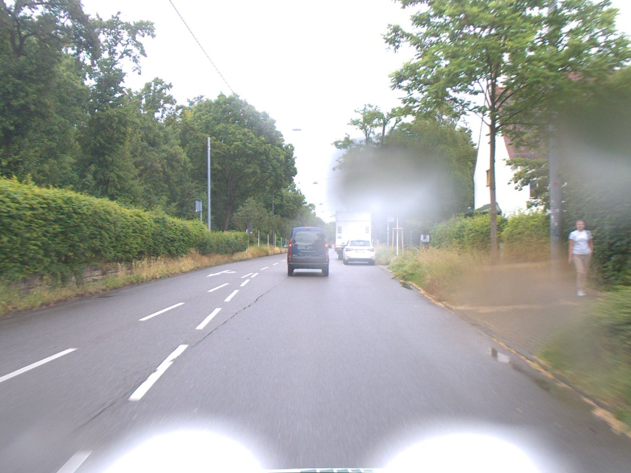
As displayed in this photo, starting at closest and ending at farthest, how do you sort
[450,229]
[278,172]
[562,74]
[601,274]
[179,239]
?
[562,74] → [601,274] → [179,239] → [450,229] → [278,172]

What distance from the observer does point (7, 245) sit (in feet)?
43.9

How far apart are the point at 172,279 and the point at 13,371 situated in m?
16.5

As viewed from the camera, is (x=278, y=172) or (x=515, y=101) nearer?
(x=515, y=101)

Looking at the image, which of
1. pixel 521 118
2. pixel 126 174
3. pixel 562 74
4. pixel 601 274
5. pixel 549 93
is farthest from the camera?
pixel 126 174

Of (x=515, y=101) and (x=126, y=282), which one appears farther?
(x=126, y=282)

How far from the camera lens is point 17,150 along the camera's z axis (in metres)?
23.5

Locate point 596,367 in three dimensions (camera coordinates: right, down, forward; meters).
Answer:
(2.88, 1.28, 6.53)

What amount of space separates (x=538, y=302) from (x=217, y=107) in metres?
69.4

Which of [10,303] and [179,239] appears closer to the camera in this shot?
[10,303]

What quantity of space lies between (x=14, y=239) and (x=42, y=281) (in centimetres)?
199

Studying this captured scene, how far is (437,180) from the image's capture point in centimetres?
5927

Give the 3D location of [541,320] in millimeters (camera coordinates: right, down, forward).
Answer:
(4048, 1429, 11405)

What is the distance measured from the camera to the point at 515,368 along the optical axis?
7.54 metres

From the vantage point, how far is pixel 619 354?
20.9ft

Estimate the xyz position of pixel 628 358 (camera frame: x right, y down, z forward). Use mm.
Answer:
(3035, 1126, 6176)

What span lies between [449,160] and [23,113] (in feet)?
136

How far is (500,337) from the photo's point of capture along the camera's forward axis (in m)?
9.65

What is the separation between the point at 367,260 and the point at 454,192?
83.4 ft

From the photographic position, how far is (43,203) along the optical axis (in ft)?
48.2

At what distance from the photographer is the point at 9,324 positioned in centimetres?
1150

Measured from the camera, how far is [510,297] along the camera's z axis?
44.1 ft

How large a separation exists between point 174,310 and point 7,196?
4.10 meters
